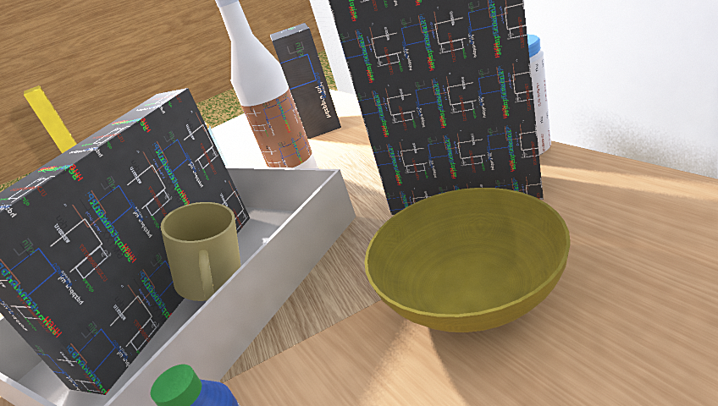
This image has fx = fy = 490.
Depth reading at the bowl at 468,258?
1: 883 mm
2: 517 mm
2
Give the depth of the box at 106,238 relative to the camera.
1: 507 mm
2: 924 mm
1
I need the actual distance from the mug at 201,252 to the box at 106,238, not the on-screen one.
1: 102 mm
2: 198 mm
1
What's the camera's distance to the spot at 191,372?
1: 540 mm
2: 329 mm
2
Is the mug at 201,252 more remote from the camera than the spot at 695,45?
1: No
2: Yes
1
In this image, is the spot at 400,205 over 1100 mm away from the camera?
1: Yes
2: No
2
